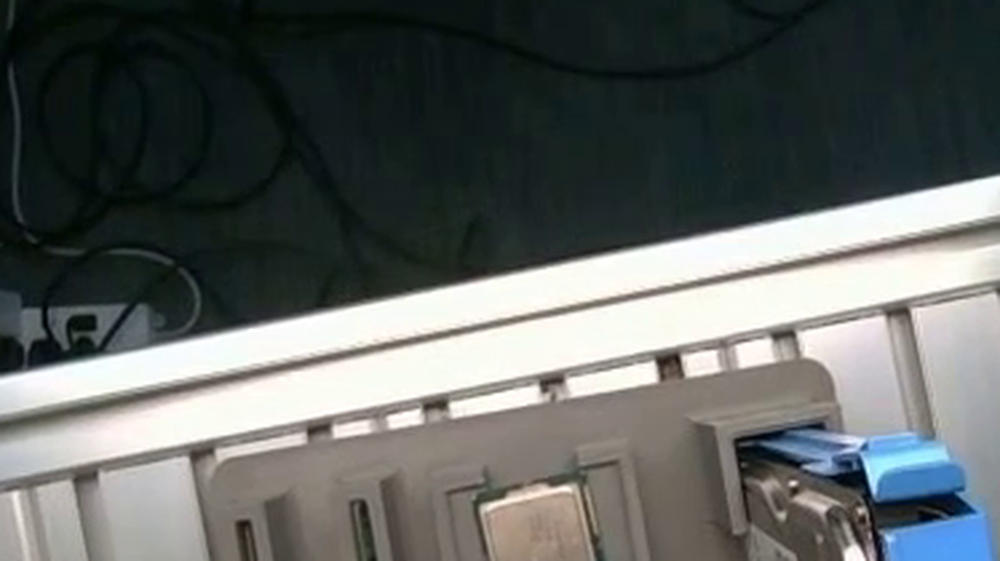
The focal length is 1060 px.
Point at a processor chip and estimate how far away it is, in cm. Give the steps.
Location: (541, 535)
Edge pixels: (488, 551), (595, 529)
Size in the image = √((595 − 488)² + (551 − 529)²) = 109 px
True size ≈ 3.5 cm
Depth = focal length × true size / size in the image = 1060 × 3.5 / 109 = 34.0 cm
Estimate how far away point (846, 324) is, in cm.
36.0
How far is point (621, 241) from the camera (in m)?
1.190
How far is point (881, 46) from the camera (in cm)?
120.5
